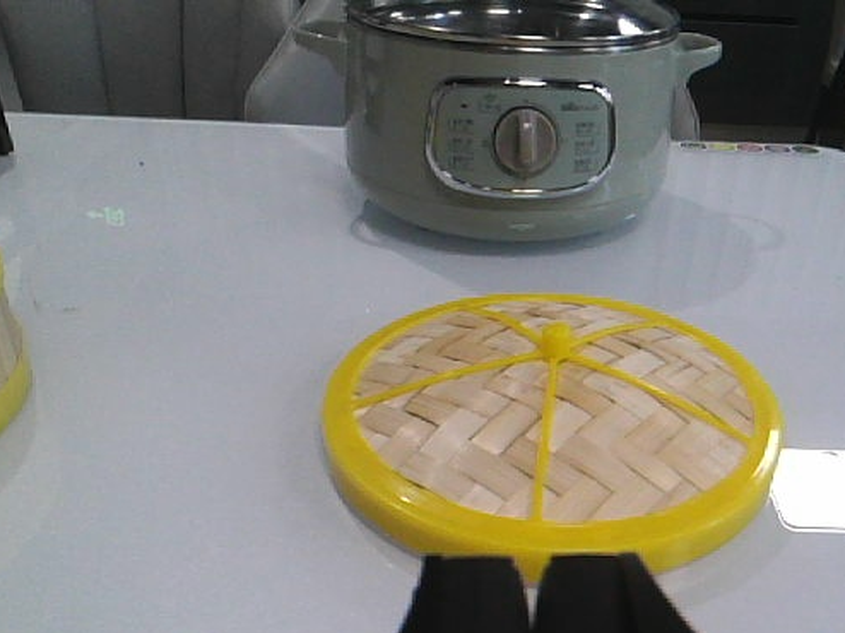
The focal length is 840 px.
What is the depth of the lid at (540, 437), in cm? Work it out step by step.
Physical size ≈ 20.6 cm
Opposite edges: (325, 437), (780, 437)
Size in pixels = 780 − 325 = 455 px
Depth = focal length × physical size / size in pixels = 840 × 20.6 / 455 = 38.0 cm
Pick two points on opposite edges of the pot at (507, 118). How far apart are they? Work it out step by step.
Physical size ≈ 22.7 cm
Opposite edges: (346, 120), (669, 120)
Size in pixels = 669 − 346 = 323 px
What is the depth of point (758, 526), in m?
0.365
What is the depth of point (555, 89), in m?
0.519
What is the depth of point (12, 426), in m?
0.396
